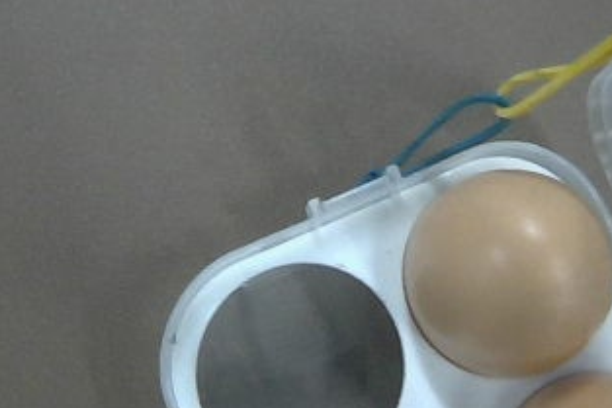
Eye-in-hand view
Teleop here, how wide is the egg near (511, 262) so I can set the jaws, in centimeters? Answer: 4.3 centimeters wide.
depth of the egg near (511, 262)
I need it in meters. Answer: I'd say 0.177 meters.
